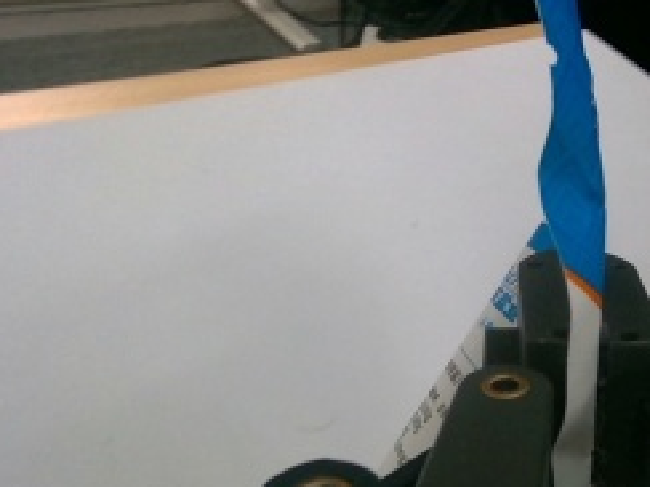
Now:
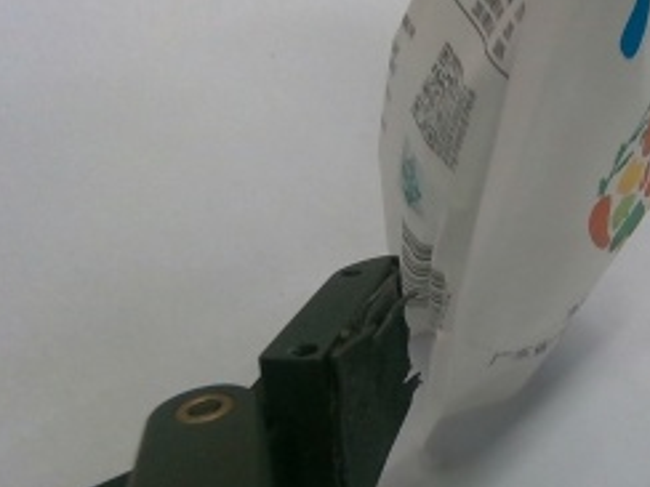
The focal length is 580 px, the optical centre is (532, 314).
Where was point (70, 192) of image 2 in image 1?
out of view
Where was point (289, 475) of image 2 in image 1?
on the gripper
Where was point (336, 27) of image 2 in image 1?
[193, 364]
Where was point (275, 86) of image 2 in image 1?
[112, 486]
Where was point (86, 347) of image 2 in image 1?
out of view
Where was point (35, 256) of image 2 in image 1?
out of view
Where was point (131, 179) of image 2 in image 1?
out of view
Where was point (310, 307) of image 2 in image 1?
on the gripper
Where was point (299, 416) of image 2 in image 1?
on the gripper
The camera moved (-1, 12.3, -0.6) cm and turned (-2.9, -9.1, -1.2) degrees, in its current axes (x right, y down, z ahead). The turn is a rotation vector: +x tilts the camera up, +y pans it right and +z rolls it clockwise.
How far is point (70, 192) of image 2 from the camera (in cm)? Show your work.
Match in image 1: out of view, so can't triangulate
Estimated depth ≈ 15.7 cm
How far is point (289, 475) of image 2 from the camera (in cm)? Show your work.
Match in image 1: it moves with the camera, so can't triangulate
Estimated depth ≈ 7.6 cm
